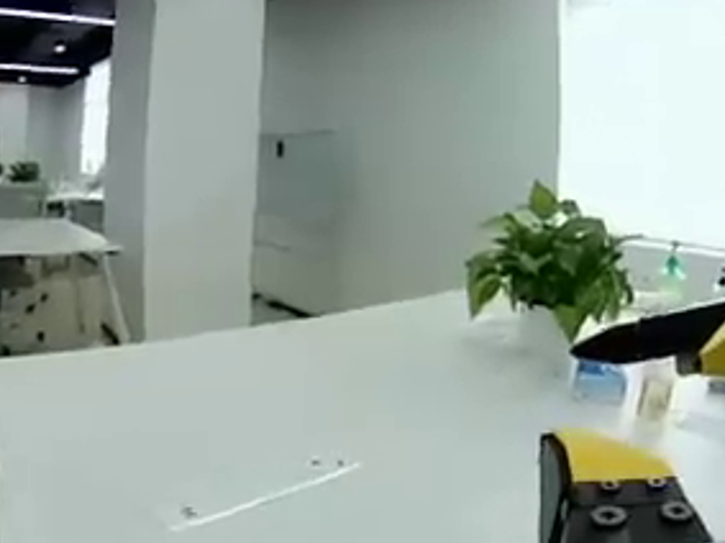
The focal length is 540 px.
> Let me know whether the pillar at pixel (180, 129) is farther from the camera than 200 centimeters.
Yes.
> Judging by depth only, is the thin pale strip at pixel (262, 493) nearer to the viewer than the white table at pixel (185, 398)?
Yes.
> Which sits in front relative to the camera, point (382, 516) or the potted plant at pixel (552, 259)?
Point (382, 516), by the look of it.
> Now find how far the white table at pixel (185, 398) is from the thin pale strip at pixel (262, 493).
That's roughly 30 centimeters.
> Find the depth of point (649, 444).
Its depth is about 76 centimeters.
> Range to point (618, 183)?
It's roughly 226 centimeters from the lens.
